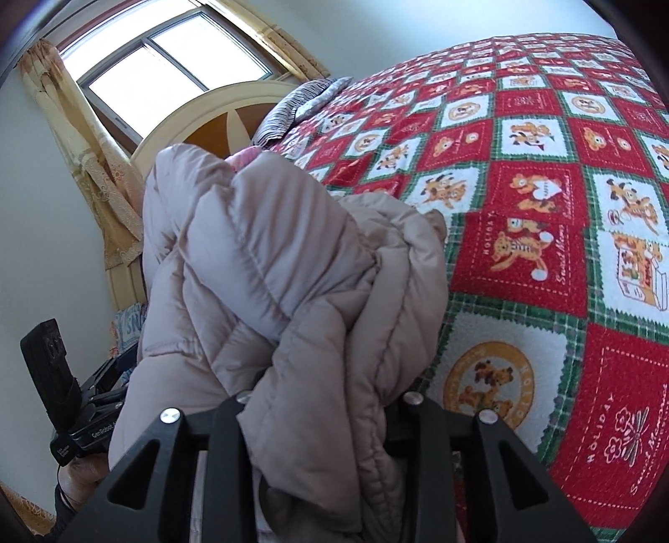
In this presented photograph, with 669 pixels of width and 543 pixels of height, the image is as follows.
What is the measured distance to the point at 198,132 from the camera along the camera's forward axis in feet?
3.50

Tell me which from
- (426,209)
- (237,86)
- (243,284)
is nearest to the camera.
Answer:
(243,284)

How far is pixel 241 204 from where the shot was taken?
7.5 centimetres

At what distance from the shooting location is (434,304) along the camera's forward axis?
3.54 inches

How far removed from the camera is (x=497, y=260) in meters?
0.14

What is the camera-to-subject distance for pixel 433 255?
0.10m

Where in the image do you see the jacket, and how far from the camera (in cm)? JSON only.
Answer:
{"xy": [284, 292], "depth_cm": 8.2}

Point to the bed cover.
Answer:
(543, 208)

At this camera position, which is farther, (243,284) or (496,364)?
(496,364)

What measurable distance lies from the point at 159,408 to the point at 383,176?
12.89 inches

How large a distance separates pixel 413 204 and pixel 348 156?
0.23 meters

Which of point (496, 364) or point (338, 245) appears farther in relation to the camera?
point (496, 364)

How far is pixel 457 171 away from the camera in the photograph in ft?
0.70

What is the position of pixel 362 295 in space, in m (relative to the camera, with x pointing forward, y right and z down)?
(0.086, 0.012, 0.003)

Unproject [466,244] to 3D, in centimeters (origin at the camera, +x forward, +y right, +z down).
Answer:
(16.6, 10.2, -2.9)

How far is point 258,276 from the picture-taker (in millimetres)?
80

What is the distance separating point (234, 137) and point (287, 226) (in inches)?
58.72

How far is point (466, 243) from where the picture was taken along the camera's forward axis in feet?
0.55

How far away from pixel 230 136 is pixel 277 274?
4.882 ft
